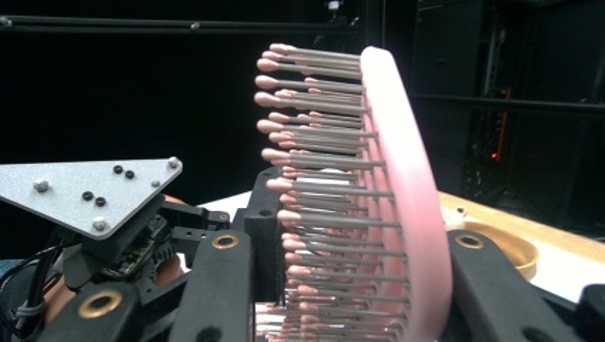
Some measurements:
Prompt: Say the depth of pixel (490, 161).
Response: Around 185 centimetres.

Prompt: Could you estimate how much farther pixel (454, 114) is from the camera than pixel (126, 22)?
Response: 53 centimetres.

Prompt: distance camera pixel (510, 158)
Response: I'd estimate 183 centimetres.

Prompt: How far does the camera sit from pixel (56, 288)?
Response: It's 19 centimetres away.

